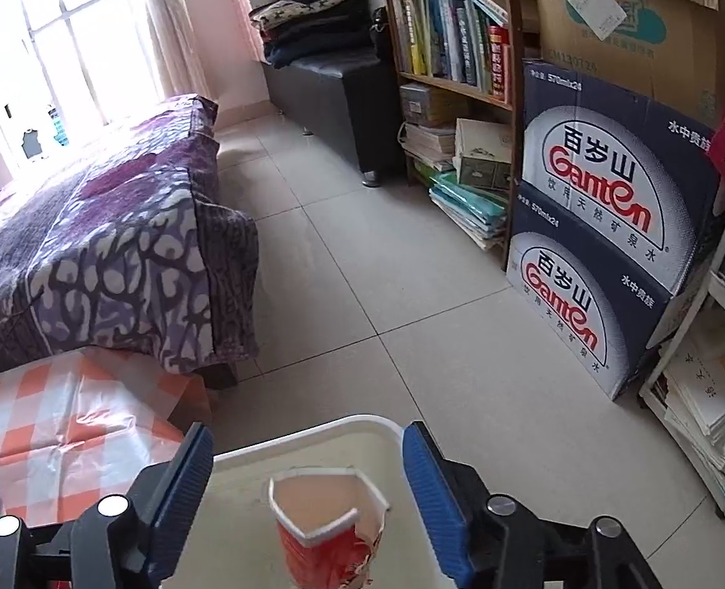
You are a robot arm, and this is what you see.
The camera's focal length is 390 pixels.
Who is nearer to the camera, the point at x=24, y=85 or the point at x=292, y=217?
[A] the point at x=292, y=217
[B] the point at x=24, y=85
A
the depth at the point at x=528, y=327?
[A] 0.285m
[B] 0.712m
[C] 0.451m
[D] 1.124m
B
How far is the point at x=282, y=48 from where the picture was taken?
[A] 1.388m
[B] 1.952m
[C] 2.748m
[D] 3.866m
A
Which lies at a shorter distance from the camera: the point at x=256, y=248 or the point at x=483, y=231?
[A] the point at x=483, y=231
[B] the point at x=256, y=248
B
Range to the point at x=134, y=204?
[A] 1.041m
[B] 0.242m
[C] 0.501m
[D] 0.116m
C
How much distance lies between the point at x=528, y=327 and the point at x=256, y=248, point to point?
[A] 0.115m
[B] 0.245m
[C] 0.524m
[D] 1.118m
C
